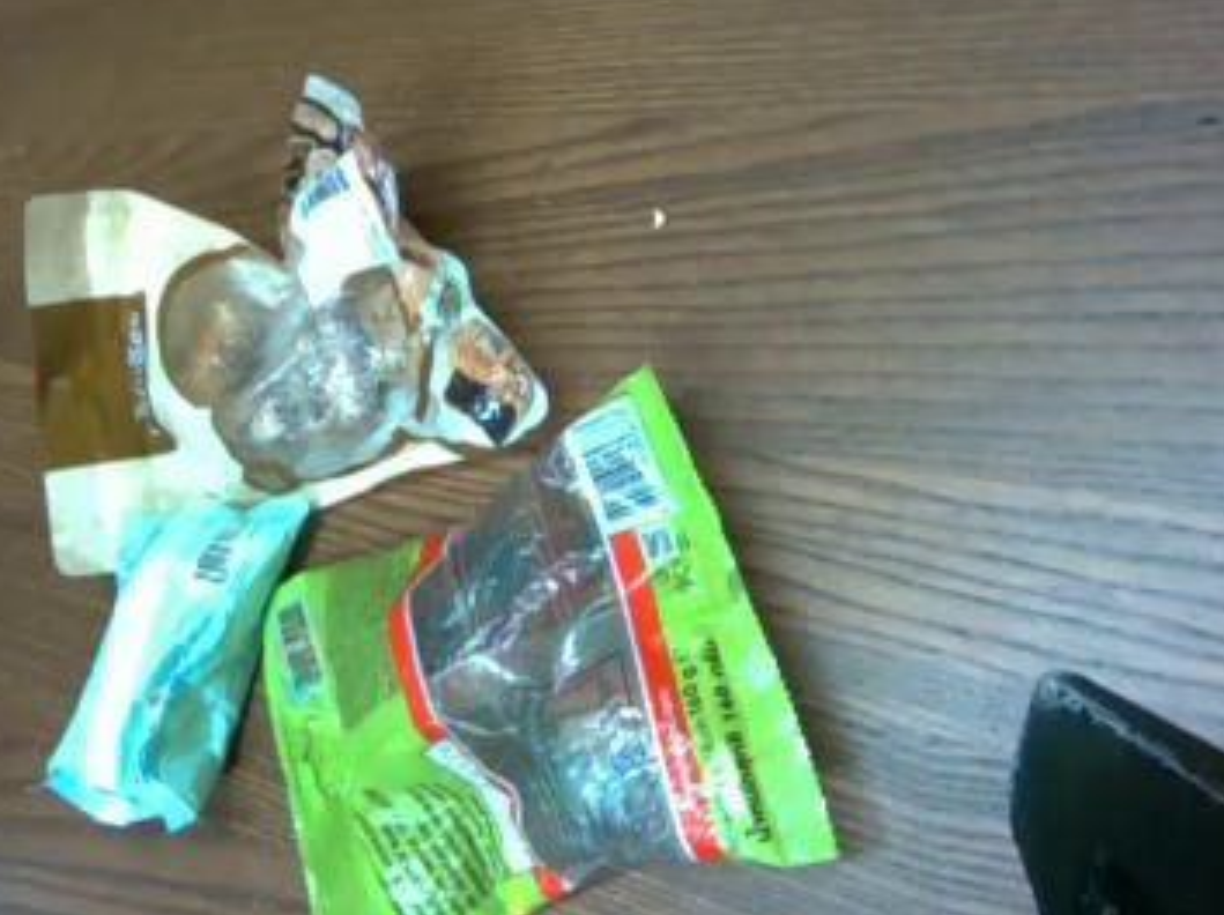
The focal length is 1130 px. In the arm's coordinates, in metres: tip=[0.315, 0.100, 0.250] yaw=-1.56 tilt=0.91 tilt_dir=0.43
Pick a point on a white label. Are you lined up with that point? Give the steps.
White label: at (608, 448)
Where the gripper would land if it went straight down: (912, 755)
Error right in the image ≈ -0.074 m
Error up in the image ≈ 0.090 m
Image right, in the arm's axes = (cos(yaw), sin(yaw)) = (cos(-1.56), sin(-1.56)) = (0.011, -1.000)
Image up, in the arm's axes = (-sin(yaw), cos(yaw)) = (1.000, 0.011)
Move = error right × image right + error up × image up = -0.074 × (0.011, -1.000) + 0.090 × (1.000, 0.011) = (0.089, 0.075) m
Goal = tip + move = (0.315, 0.100) + (0.089, 0.075) = (0.404, 0.175) m
Distance to move = √(0.089² + 0.075²) = 0.116 m
Lined up (within 0.02 m)? 0.116 ≥ 0.02, so no
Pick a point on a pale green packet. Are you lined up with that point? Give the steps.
Pale green packet: at (532, 712)
Where the gripper would land if it went straight down: (912, 755)
Error right in the image ≈ -0.098 m
Error up in the image ≈ 0.012 m
Image right, in the arm's axes = (cos(yaw), sin(yaw)) = (cos(-1.56), sin(-1.56)) = (0.011, -1.000)
Image up, in the arm's axes = (-sin(yaw), cos(yaw)) = (1.000, 0.011)
Move = error right × image right + error up × image up = -0.098 × (0.011, -1.000) + 0.012 × (1.000, 0.011) = (0.011, 0.098) m
Goal = tip + move = (0.315, 0.100) + (0.011, 0.098) = (0.326, 0.198) m
Distance to move = √(0.011² + 0.098²) = 0.099 m
Lined up (within 0.02 m)? 0.099 ≥ 0.02, so no
